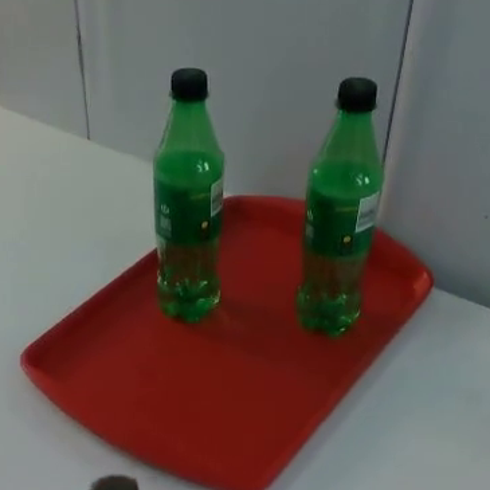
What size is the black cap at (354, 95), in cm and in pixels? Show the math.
True size ≈ 2.9 cm
Endpoints: (338, 95), (376, 95)
Size in pixels = 376 - 338 = 38 px
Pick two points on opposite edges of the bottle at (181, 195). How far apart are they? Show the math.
True size ≈ 5.8 cm
Endpoints: (155, 195), (222, 195)
Size in pixels = 222 - 155 = 67 px
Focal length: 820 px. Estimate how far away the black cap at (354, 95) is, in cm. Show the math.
Distance = focal length · true size / size in pixels = 820 · 2.9 / 38 = 62.6 cm
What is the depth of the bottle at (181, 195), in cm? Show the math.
Distance = focal length · true size / size in pixels = 820 · 5.8 / 67 = 71.0 cm
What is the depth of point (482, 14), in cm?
66.7
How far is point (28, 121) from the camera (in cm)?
109.1
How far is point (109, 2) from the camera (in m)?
0.901
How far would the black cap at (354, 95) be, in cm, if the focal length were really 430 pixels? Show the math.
Distance = focal length · true size / size in pixels = 430 · 2.9 / 38 = 32.8 cm
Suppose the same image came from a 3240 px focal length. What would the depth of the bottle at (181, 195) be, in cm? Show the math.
Distance = focal length · true size / size in pixels = 3240 · 5.8 / 67 = 280.5 cm
